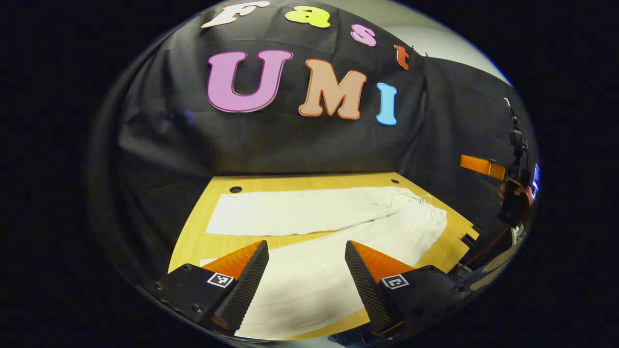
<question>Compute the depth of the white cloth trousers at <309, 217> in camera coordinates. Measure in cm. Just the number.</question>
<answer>45.9</answer>
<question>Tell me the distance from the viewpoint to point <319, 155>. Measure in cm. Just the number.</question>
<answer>69.7</answer>
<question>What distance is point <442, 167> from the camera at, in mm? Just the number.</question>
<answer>640</answer>
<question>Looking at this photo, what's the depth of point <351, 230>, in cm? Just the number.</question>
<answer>40.1</answer>
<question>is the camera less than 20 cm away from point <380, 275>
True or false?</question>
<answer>true</answer>
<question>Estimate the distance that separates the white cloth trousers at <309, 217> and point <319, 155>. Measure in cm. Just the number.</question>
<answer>34.9</answer>
